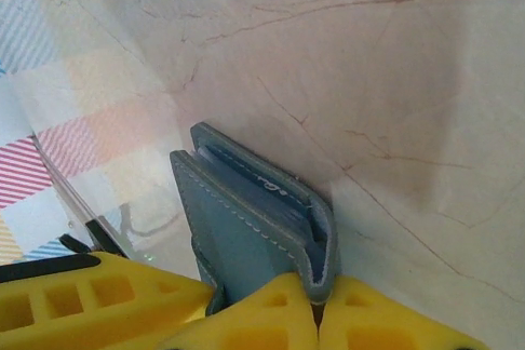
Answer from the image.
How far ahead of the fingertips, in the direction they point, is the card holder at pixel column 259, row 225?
Around 1 cm to go.
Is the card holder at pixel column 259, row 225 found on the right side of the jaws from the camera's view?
no
